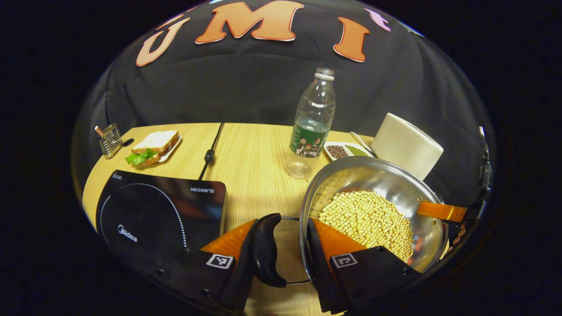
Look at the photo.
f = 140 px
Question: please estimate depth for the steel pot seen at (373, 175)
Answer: 6.9 inches.

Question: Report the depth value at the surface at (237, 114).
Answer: 18.4 inches.

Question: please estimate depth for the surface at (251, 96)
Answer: 17.0 inches.

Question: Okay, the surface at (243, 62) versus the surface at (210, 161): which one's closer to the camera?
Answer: The surface at (210, 161).

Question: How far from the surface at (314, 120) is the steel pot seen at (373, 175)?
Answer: 5.0 inches.

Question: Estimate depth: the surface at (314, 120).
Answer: 6.4 inches.

